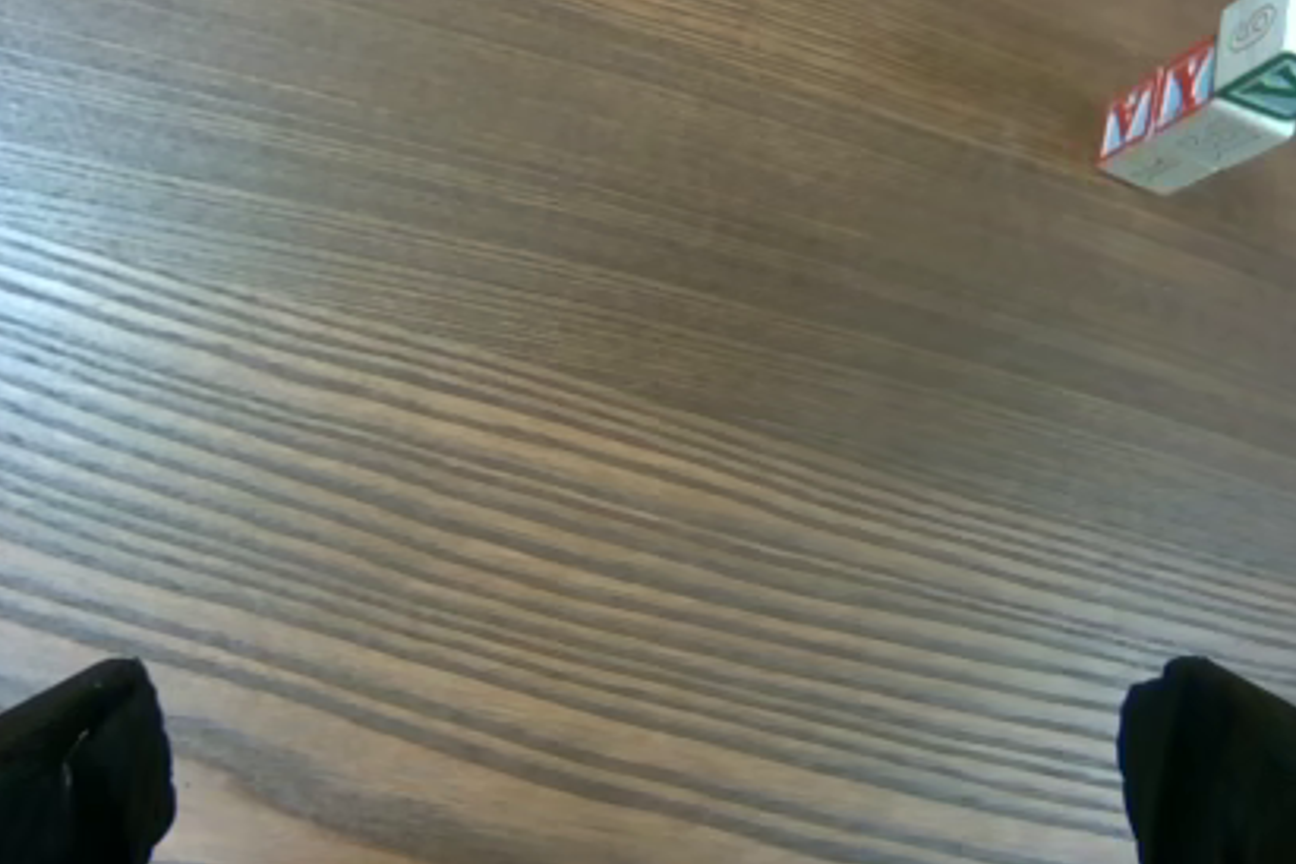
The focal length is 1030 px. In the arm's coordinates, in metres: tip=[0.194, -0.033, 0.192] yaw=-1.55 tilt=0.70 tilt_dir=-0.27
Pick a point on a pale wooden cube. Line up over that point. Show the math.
Pale wooden cube: pixel (1294, 67)
Where the gripper would land: (483, 615)
Gap right in the image ≈ 0.219 m
Gap up in the image ≈ 0.157 m
Image right, in the arm's axes = (cos(yaw), sin(yaw)) = (cos(-1.55), sin(-1.55)) = (0.021, -1.000)
Image up, in the arm's axes = (-sin(yaw), cos(yaw)) = (1.000, 0.021)
Move = gap right * image right + gap up * image up = 0.219 * (0.021, -1.000) + 0.157 * (1.000, 0.021) = (0.162, -0.216) m
New position = tip + move = (0.194, -0.033) + (0.162, -0.216) = (0.356, -0.249) m
Distance to move = sqrt(0.162^2 + (-0.216)^2) = 0.270 m
Already lined up (within 0.02 m)? 0.270 >= 0.02, so no
